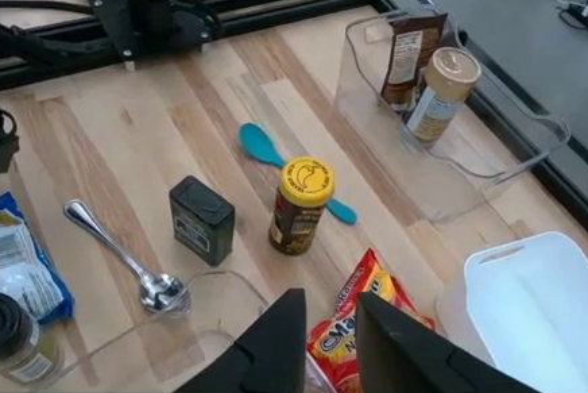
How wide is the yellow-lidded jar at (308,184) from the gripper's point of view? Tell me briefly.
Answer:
0.046 m or so.
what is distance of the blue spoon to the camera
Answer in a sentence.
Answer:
The depth is 0.531 m.
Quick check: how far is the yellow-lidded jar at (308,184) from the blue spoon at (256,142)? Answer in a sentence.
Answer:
They're about 0.169 m apart.
